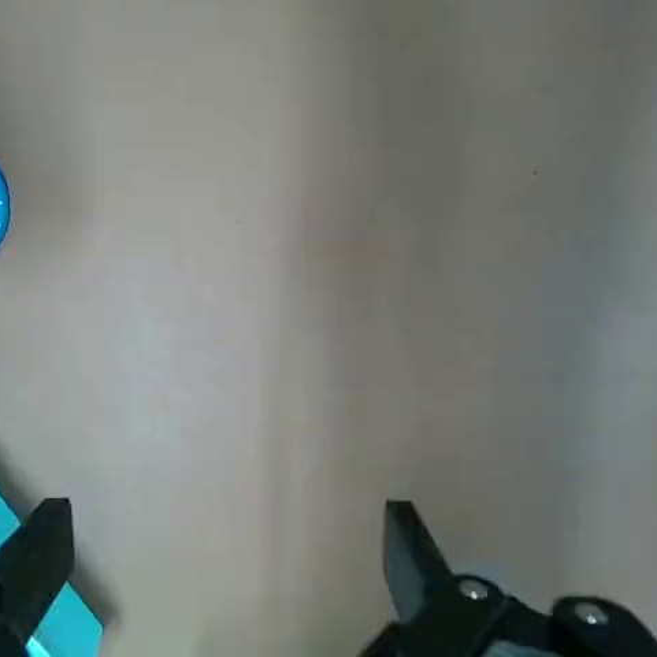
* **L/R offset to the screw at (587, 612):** 6.5 centimeters to the right
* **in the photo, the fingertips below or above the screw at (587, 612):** above
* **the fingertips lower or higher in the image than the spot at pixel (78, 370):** lower
